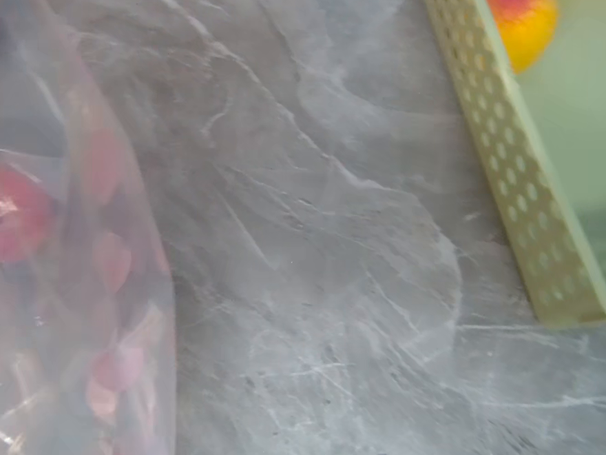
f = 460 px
Could you estimate how far pixel (311, 367) is from the camera? -> around 279 millimeters
what is the distance from camera to pixel (409, 0) minus the distance to pixel (576, 391) -> around 82 millimeters
What is the depth value of pixel (165, 89)? -> around 342 millimeters
In this picture, how far from the camera is pixel (300, 397)? -> around 274 millimeters
Which has the lower depth value, pixel (505, 216) or pixel (317, 74)? -> pixel (505, 216)
how far is pixel (317, 74) from pixel (576, 391) in real life -> around 239 millimeters
